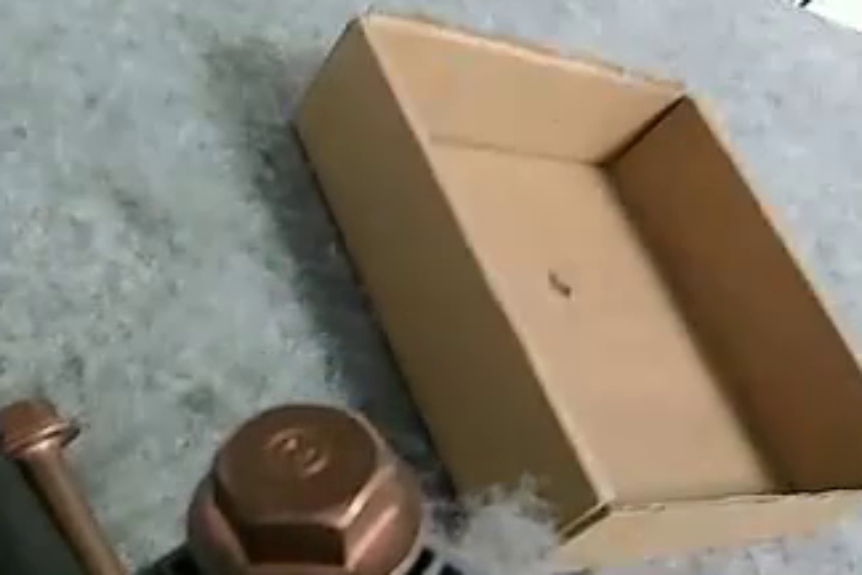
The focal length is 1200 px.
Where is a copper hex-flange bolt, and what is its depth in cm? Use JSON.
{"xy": [307, 507], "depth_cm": 10.4}
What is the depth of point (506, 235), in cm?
35.6
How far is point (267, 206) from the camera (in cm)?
30.6
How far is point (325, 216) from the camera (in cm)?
31.6
